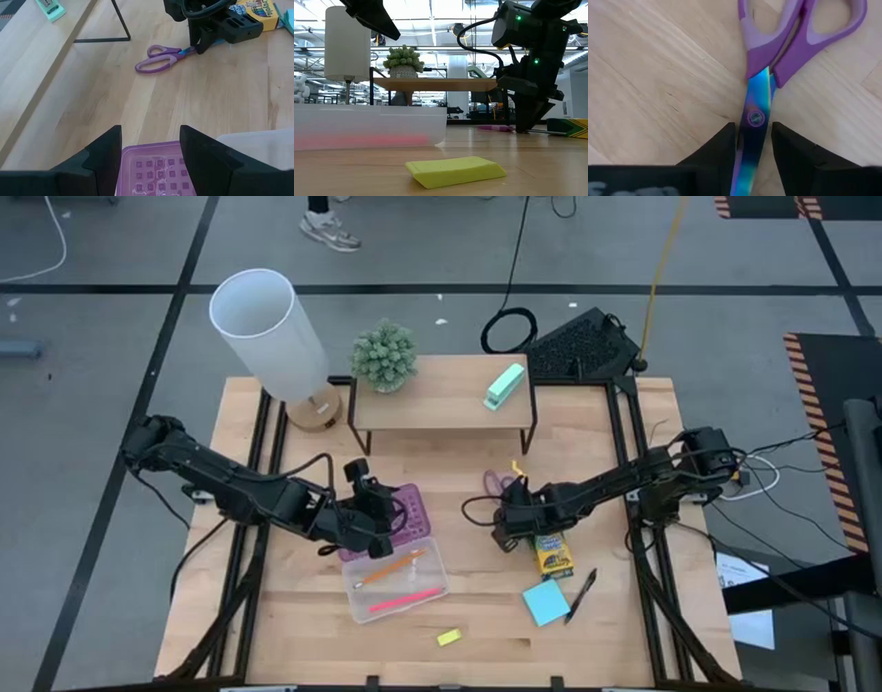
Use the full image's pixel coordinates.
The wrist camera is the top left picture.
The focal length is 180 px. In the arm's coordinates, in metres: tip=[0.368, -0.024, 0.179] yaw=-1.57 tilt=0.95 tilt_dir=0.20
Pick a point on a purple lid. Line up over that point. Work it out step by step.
Purple lid: pixel (156, 176)
Going straight down, the gripper lands at: (177, 183)
Gap right in the picture ≈ -0.029 m
Gap up in the picture ≈ 0.010 m
Picture right, in the arm's axes = (cos(yaw), sin(yaw)) = (cos(-1.57), sin(-1.57)) = (0.001, -1.000)
Picture up, in the arm's axes = (-sin(yaw), cos(yaw)) = (1.000, 0.001)
Move = gap right × picture right + gap up × picture up = -0.029 × (0.001, -1.000) + 0.010 × (1.000, 0.001) = (0.010, 0.029) m
New position = tip + move = (0.368, -0.024) + (0.010, 0.029) = (0.378, 0.005) m
Distance to move = √(0.010² + 0.029²) = 0.031 m
Lined up already (within 0.02 m)? 0.031 ≥ 0.02, so no
